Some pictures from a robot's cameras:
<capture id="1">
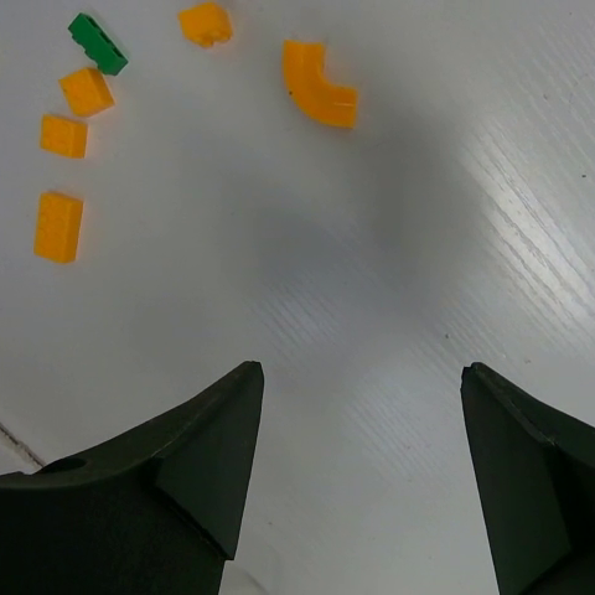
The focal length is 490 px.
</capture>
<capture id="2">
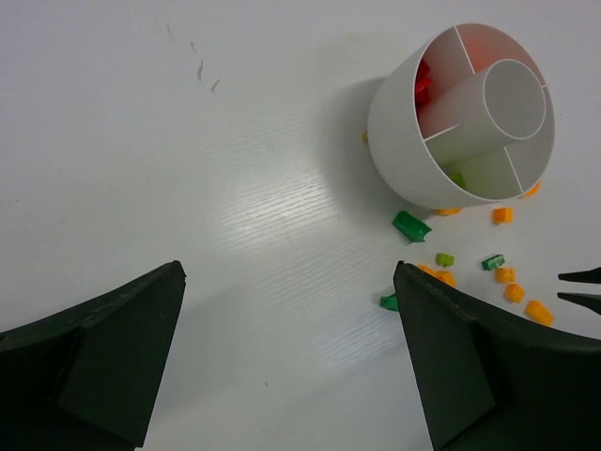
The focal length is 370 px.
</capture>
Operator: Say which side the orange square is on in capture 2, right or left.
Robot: right
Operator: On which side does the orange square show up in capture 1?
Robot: left
